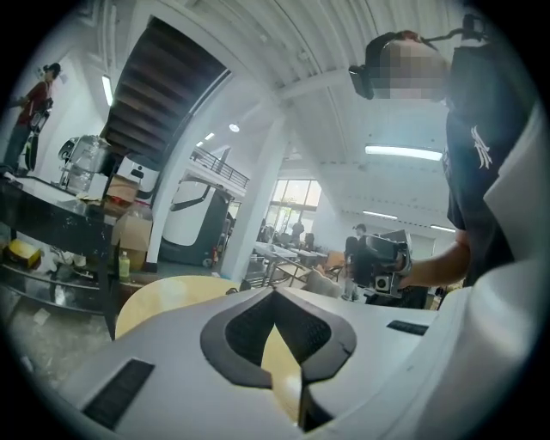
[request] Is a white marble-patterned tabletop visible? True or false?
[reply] False.
[request] The spot at pixel (204, 119) nearer to the lens than the spot at pixel (345, 155)? True or false?
[reply] True.
